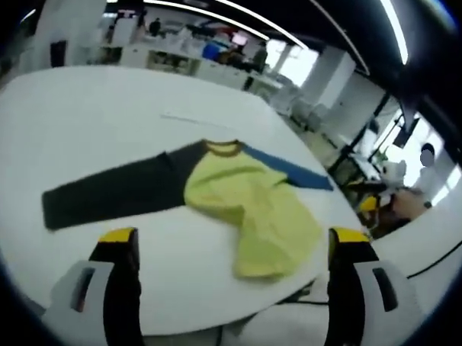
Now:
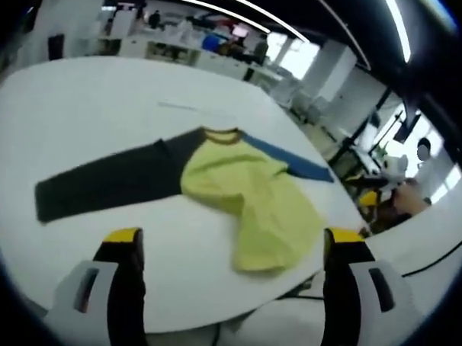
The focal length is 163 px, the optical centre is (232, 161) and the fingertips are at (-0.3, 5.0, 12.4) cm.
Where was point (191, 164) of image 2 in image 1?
[194, 176]
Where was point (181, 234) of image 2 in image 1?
[184, 243]
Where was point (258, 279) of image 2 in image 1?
[258, 285]
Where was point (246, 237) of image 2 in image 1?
[246, 246]
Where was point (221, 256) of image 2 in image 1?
[222, 264]
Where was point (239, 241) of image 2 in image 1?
[239, 250]
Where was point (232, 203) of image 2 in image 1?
[233, 214]
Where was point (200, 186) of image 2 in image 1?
[203, 198]
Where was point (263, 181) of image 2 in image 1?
[263, 192]
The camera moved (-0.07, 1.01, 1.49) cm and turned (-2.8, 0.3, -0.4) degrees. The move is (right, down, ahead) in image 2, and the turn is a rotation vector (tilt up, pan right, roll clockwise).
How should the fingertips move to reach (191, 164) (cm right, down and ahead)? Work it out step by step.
Same point in image 1: (194, 176)
Lens distortion: small
Without the rotation = (194, 176) rotated by (2.8, -0.3, 0.4) degrees = (193, 168)
Parallax in y = 168 − 164 = 4 px, too small to triangulate
Depth by eye ≈ 34.0 cm
Right of the camera ≈ -8.7 cm
Down from the camera ≈ 0.5 cm
Offset = (right, down, depth) − fingertips = (-8.7, 0.5, 34.0) − (-0.3, 5.0, 12.4) = (-8.4, -4.5, 21.6) cm
Between the fingers? no
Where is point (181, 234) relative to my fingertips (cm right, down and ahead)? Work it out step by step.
Same point in image 1: (184, 243)
Lens distortion: too large to triangulate
Depth by eye ≈ 23.2 cm
Right of the camera ≈ -8.2 cm
Down from the camera ≈ 11.6 cm
Offset = (right, down, depth) − fingertips = (-8.2, 11.6, 23.2) − (-0.3, 5.0, 12.4) = (-7.9, 6.6, 10.8) cm
Between the fingers? no
